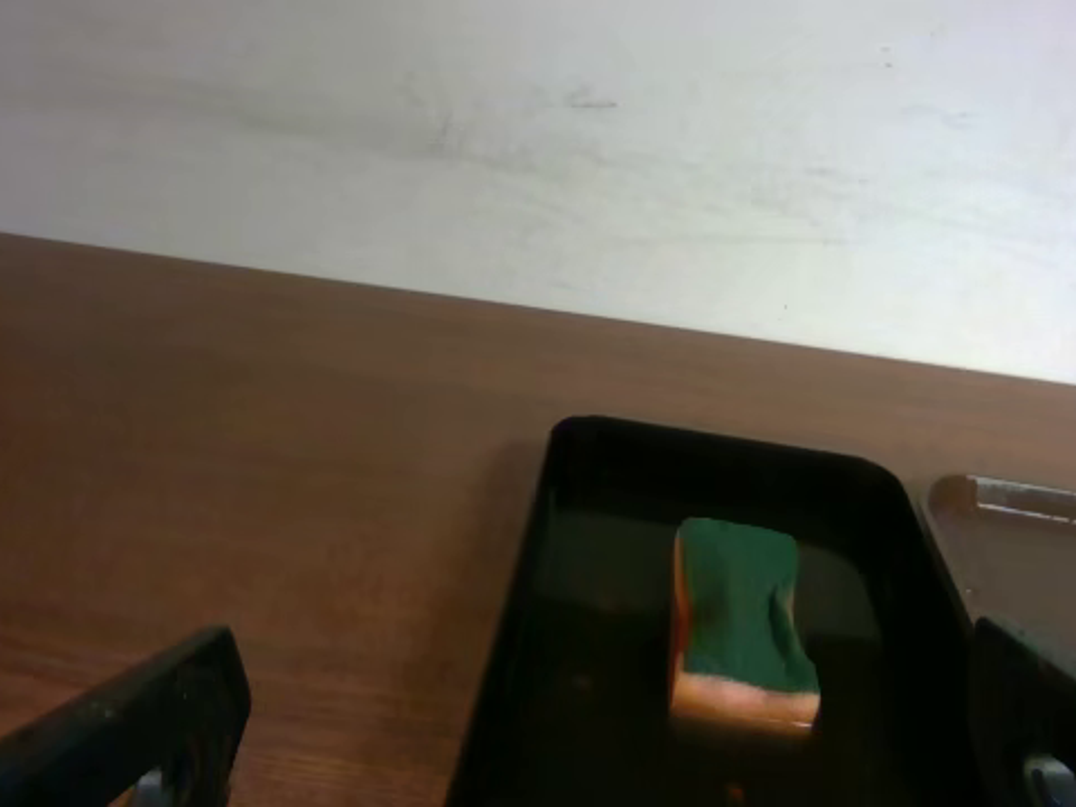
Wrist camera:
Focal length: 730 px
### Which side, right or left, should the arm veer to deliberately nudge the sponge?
Right.

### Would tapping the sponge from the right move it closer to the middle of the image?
Yes.

